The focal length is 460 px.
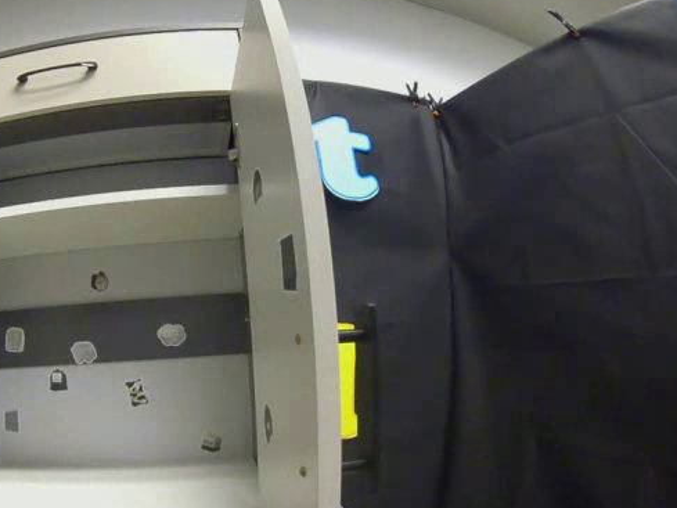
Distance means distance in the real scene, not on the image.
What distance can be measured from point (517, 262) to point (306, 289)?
875 mm

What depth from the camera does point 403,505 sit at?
0.989 m

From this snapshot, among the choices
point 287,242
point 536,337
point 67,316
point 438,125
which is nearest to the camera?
point 287,242

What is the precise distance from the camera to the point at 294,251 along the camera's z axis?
27.9 cm

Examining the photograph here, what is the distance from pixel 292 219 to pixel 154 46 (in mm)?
499

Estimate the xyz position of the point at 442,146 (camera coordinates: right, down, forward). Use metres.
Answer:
(0.311, -0.358, 1.230)

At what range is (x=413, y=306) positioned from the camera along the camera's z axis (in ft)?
3.588

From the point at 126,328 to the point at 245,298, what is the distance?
22.0cm

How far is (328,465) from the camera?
220mm

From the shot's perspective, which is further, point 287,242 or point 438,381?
point 438,381

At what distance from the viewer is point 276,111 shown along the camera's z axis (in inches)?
12.06

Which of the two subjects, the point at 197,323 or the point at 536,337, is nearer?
the point at 197,323

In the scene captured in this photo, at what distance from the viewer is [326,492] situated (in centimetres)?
21.6

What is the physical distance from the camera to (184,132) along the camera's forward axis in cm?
68.2

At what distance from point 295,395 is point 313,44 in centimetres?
127.3

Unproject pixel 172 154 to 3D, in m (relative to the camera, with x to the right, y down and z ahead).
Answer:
(-0.292, -0.223, 0.774)

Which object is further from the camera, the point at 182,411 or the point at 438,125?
the point at 438,125

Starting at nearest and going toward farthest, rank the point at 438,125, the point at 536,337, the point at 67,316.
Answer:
the point at 67,316 < the point at 536,337 < the point at 438,125

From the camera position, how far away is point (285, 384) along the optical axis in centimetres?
30.4

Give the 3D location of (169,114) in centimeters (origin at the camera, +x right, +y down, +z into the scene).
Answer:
(-23.1, -25.0, 60.7)

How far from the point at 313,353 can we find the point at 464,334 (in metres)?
0.942

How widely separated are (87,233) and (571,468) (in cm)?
106.5

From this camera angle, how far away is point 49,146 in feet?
2.002
